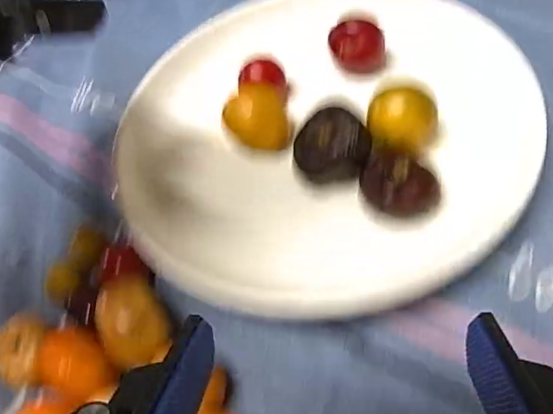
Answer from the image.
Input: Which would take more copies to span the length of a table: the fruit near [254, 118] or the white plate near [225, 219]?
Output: the fruit
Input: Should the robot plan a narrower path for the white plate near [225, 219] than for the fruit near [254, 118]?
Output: no
